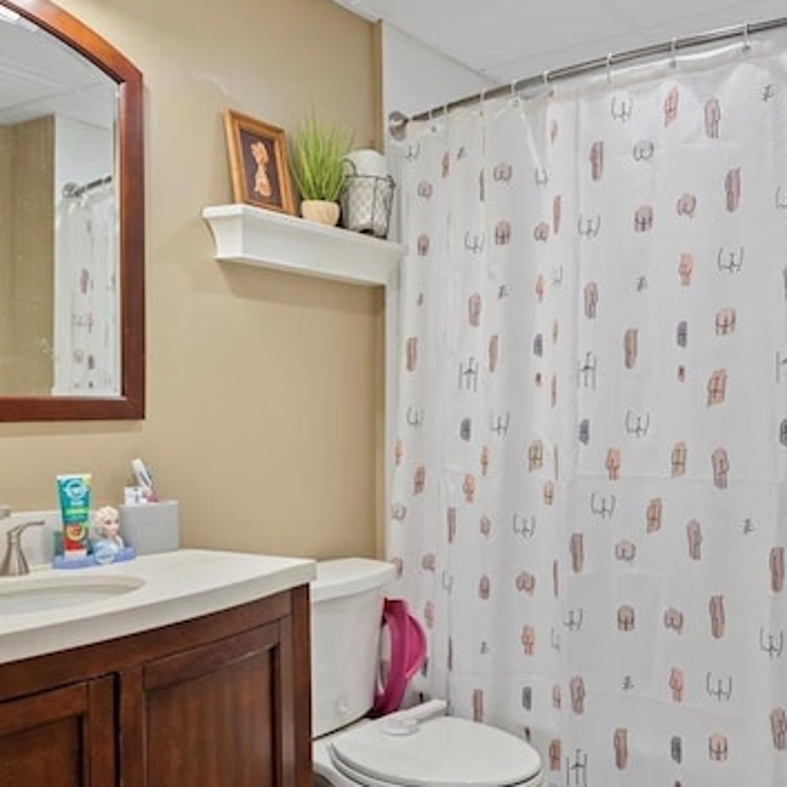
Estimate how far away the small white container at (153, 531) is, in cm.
193.8
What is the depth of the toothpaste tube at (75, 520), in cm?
180.8
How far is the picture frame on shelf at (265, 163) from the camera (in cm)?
227.7
